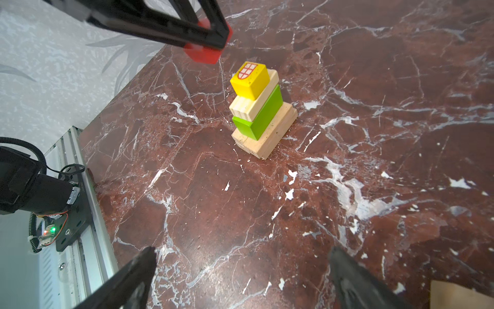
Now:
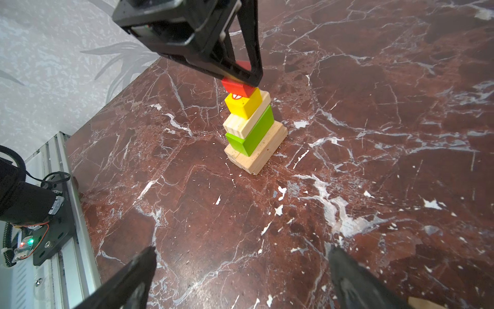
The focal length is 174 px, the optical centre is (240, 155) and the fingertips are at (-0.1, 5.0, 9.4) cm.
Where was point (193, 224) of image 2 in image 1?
[203, 211]
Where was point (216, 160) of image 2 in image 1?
[224, 146]
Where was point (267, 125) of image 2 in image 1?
[275, 106]
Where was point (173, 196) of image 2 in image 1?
[182, 184]
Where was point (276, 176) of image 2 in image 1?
[286, 159]
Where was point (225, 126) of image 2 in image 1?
[232, 109]
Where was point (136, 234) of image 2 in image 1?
[149, 221]
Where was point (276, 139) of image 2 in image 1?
[285, 121]
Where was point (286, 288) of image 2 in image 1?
[299, 271]
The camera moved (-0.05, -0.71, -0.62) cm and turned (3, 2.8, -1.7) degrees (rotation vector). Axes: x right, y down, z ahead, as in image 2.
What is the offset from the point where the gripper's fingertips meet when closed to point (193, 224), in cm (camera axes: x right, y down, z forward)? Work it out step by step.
In image 1: (203, 211)
Lens distortion: small
Without the rotation = (203, 211) rotated by (-3, -2.8, 1.7) degrees = (191, 221)
Parallax in y = 221 − 224 = -3 px, too small to triangulate
Estimated depth ≈ 23.6 cm
Right of the camera ≈ -6.3 cm
Down from the camera ≈ 8.8 cm
Offset = (right, down, depth) − fingertips = (-6.3, 8.8, 23.6) − (-0.1, 5.0, 9.4) = (-6.2, 3.8, 14.2) cm
If I closed now, would that point be between the fingertips? no
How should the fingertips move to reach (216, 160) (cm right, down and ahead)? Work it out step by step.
In image 1: (224, 146)
Lens distortion: small
Without the rotation = (224, 146) rotated by (-3, -2.8, 1.7) degrees = (216, 154)
Parallax in y = 154 − 160 = -6 px, too small to triangulate
Estimated depth ≈ 27.8 cm
Right of the camera = (x − centre x) × depth / focal length = (216 − 240) × 27.8 / 174 = -3.8 cm
Down from the camera = (y − centre y) × depth / focal length = (160 − 155) × 27.8 / 174 = 0.8 cm
Offset = (right, down, depth) − fingertips = (-3.8, 0.8, 27.8) − (-0.1, 5.0, 9.4) = (-3.7, -4.2, 18.4) cm
If I closed now, would that point be between the fingertips? no
